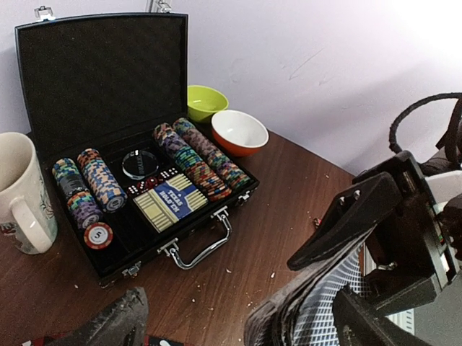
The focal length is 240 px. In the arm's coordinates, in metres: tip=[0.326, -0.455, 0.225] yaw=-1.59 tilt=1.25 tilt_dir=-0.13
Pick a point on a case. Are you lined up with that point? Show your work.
Case: pixel (103, 76)
Where the gripper would land if lowered vertically: below the image
Gap right in the image ≈ -0.205 m
Gap up in the image ≈ 0.306 m
Image right, in the arm's axes = (cos(yaw), sin(yaw)) = (cos(-1.59), sin(-1.59)) = (-0.019, -1.000)
Image up, in the arm's axes = (-sin(yaw), cos(yaw)) = (1.000, -0.019)
Move = gap right × image right + gap up × image up = -0.205 × (-0.019, -1.000) + 0.306 × (1.000, -0.019) = (0.310, 0.199) m
Target = tip + move = (0.326, -0.455) + (0.310, 0.199) = (0.636, -0.256) m
Length of the move = √(0.310² + 0.199²) = 0.368 m
Lined up (within 0.02 m)? 0.368 ≥ 0.02, so no
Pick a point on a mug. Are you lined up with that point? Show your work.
Mug: pixel (27, 220)
Where the gripper would land if lowered vertically: below the image
Gap right in the image ≈ -0.169 m
Gap up in the image ≈ 0.055 m
Image right, in the arm's axes = (cos(yaw), sin(yaw)) = (cos(-1.59), sin(-1.59)) = (-0.019, -1.000)
Image up, in the arm's axes = (-sin(yaw), cos(yaw)) = (1.000, -0.019)
Move = gap right × image right + gap up × image up = -0.169 × (-0.019, -1.000) + 0.055 × (1.000, -0.019) = (0.058, 0.168) m
Target = tip + move = (0.326, -0.455) + (0.058, 0.168) = (0.384, -0.287) m
Length of the move = √(0.058² + 0.168²) = 0.178 m
Lined up (within 0.02 m)? 0.178 ≥ 0.02, so no
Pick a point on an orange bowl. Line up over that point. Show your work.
Orange bowl: pixel (236, 130)
Where the gripper would land if lowered vertically: below the image
Gap right in the image ≈ 0.042 m
Gap up in the image ≈ 0.405 m
Image right, in the arm's axes = (cos(yaw), sin(yaw)) = (cos(-1.59), sin(-1.59)) = (-0.019, -1.000)
Image up, in the arm's axes = (-sin(yaw), cos(yaw)) = (1.000, -0.019)
Move = gap right × image right + gap up × image up = 0.042 × (-0.019, -1.000) + 0.405 × (1.000, -0.019) = (0.404, -0.050) m
Target = tip + move = (0.326, -0.455) + (0.404, -0.050) = (0.730, -0.505) m
Length of the move = √(0.404² + (-0.050)²) = 0.407 m
Lined up before moving (within 0.02 m)? 0.407 ≥ 0.02, so no
